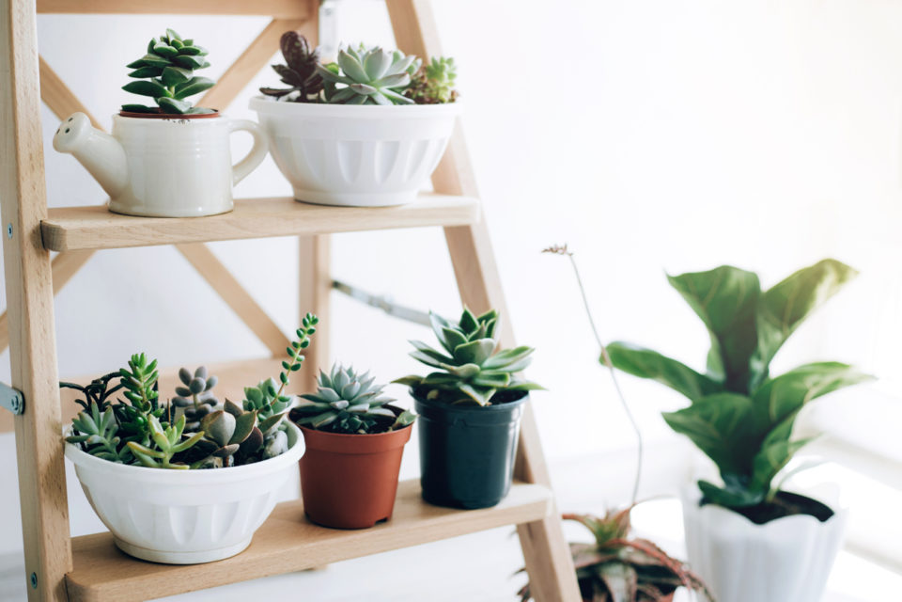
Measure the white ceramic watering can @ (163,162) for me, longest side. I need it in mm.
Approx. 163 millimetres
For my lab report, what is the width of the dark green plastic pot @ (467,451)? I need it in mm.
Approx. 95 millimetres
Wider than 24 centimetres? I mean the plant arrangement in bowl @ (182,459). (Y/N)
N
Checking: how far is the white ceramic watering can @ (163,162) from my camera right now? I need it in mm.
Approx. 1167 millimetres
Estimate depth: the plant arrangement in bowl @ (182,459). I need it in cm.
Approx. 119.8 centimetres
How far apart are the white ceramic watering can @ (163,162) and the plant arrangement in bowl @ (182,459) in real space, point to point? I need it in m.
Approx. 0.246 metres
